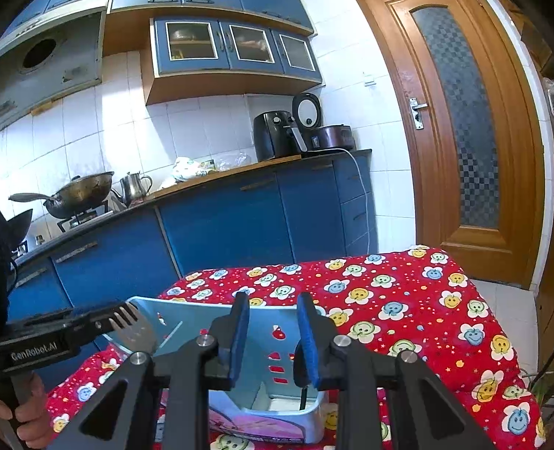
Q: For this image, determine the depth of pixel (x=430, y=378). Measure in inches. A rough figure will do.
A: 2 inches
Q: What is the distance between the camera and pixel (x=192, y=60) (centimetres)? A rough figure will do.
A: 78 centimetres
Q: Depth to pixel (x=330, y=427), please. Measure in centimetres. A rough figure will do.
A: 14 centimetres
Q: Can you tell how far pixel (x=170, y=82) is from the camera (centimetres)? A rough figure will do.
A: 81 centimetres
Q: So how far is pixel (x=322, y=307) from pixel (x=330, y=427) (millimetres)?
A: 168 millimetres
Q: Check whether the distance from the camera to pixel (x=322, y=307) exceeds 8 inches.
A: yes
